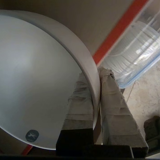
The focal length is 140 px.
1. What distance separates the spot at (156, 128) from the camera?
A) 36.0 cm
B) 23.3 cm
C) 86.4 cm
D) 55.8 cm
D
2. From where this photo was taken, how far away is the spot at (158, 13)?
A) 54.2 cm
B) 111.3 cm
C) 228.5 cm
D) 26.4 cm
D
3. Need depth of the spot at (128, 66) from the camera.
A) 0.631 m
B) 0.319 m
B
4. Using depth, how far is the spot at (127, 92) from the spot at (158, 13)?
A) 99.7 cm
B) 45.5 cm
B
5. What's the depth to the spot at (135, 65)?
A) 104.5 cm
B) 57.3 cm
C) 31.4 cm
C
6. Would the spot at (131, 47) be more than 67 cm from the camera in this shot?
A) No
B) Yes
A
